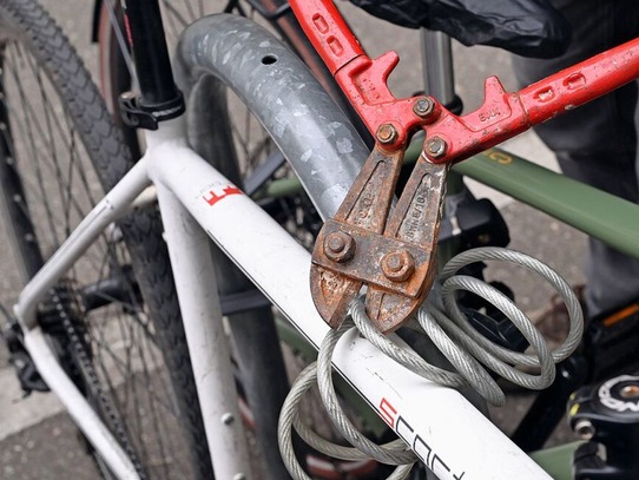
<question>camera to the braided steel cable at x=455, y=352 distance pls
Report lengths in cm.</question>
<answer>116.3 centimetres</answer>
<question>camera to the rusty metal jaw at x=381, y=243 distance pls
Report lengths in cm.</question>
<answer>121.0 centimetres</answer>
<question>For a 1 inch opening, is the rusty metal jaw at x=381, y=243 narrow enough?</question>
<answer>no</answer>
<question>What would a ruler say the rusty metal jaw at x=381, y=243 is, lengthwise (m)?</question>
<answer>0.144 metres</answer>
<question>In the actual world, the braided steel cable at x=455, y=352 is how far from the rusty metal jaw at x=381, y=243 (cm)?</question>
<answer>10.8 centimetres</answer>
